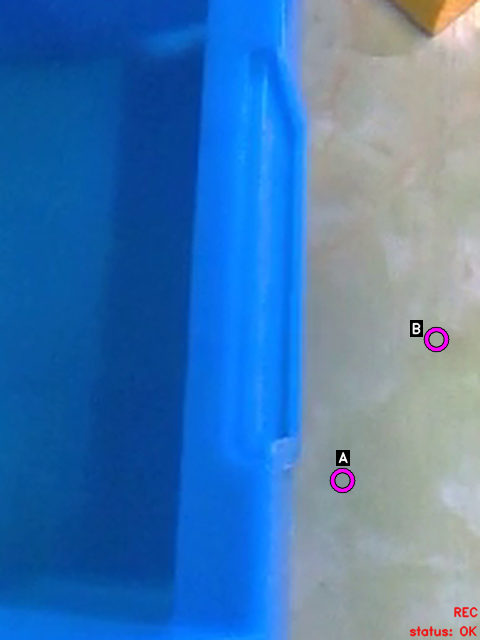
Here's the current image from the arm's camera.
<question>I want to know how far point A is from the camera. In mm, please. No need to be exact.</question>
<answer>216 mm, roughly.</answer>
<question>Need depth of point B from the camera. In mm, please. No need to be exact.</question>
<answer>Roughly 218 mm from the viewpoint.</answer>
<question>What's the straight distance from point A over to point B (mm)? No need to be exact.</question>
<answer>Roughly 37 mm.</answer>
